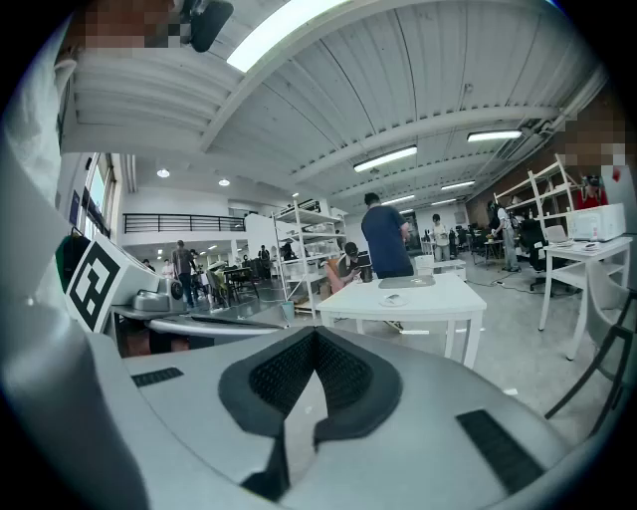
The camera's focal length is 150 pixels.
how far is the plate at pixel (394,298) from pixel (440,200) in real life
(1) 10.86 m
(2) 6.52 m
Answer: 2
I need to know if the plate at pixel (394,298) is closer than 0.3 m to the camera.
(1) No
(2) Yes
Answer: 1
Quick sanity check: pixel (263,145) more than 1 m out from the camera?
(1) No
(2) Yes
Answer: 2
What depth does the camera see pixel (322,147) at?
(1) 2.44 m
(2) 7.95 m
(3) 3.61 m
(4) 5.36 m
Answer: 1
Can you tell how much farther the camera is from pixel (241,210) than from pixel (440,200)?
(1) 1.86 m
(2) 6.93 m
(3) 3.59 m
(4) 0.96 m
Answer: 3
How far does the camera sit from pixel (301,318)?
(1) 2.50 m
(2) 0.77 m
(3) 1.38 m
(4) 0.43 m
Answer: 1
